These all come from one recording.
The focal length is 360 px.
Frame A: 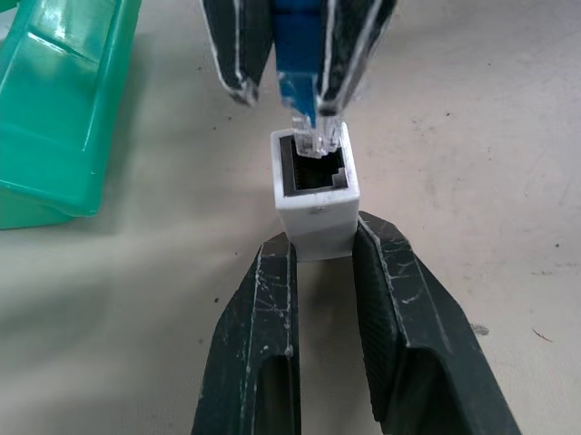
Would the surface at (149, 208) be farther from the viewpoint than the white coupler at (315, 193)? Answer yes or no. Yes.
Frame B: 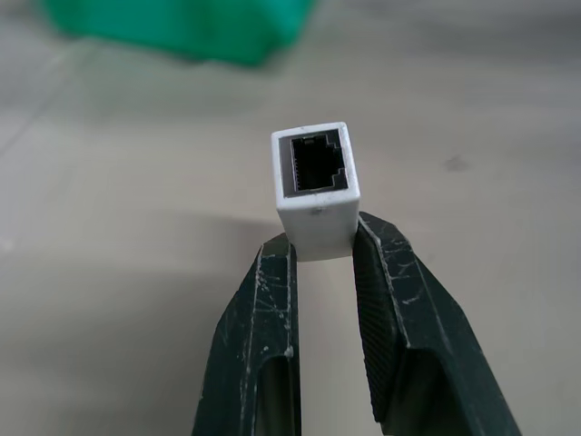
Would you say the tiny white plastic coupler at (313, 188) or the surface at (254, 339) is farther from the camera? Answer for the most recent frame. Farther: the tiny white plastic coupler at (313, 188)
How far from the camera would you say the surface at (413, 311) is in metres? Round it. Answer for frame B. About 0.06 metres.
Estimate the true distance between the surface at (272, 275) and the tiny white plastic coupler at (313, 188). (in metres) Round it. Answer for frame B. It comes to 0.02 metres.
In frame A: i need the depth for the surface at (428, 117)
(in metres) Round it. 0.11 metres or so.
